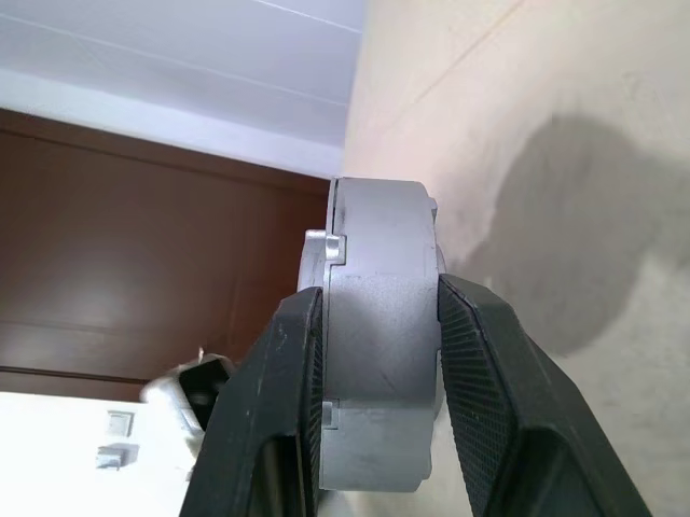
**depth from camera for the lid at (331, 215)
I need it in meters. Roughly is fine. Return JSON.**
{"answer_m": 0.11}

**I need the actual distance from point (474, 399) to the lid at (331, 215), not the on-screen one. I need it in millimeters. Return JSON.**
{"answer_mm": 57}

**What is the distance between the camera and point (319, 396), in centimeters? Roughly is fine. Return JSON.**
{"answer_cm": 8}

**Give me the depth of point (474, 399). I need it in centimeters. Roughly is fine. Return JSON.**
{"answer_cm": 7}

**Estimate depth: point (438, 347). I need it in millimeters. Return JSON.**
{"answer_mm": 95}

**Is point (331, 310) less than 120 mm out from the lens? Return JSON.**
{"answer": true}

